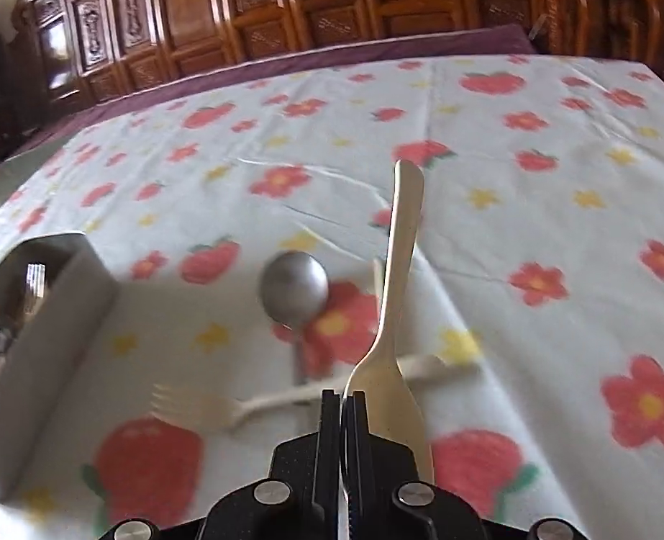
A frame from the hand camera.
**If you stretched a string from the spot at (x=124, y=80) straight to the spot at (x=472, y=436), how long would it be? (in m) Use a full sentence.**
The actual distance between the spot at (x=124, y=80) and the spot at (x=472, y=436) is close to 1.665 metres.

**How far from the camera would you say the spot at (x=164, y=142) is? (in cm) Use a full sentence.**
The spot at (x=164, y=142) has a depth from the camera of 55.1 centimetres.

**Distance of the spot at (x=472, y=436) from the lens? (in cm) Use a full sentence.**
The camera is separated from the spot at (x=472, y=436) by 18.3 centimetres.

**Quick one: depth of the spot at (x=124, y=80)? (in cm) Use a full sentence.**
The camera is separated from the spot at (x=124, y=80) by 140.1 centimetres.

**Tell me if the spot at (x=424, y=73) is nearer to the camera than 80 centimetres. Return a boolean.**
True

